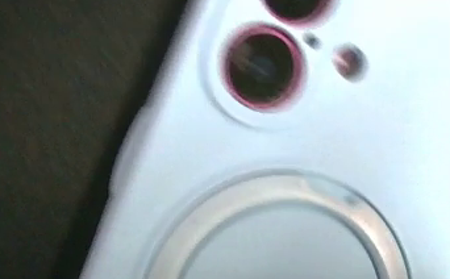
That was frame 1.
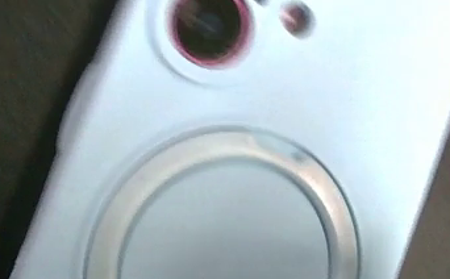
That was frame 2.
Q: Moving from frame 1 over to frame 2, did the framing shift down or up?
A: down
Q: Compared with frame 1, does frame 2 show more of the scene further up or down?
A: down
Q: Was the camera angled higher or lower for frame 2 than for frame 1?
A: lower
